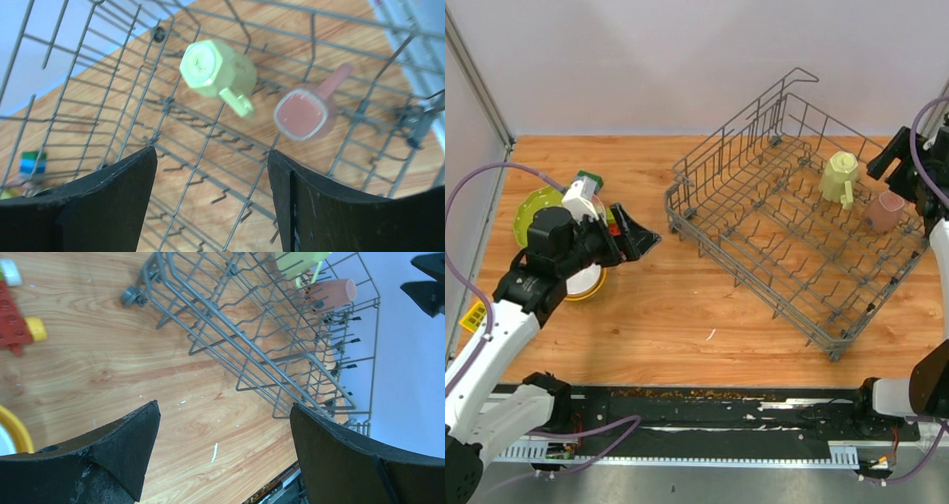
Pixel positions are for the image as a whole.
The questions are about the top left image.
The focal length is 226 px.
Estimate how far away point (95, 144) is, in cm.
56.3
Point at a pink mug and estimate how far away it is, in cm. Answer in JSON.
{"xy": [304, 113], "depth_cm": 23.3}
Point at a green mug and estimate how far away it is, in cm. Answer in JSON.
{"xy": [217, 68], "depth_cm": 27.4}
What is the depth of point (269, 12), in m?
0.416
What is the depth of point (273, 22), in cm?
41.1
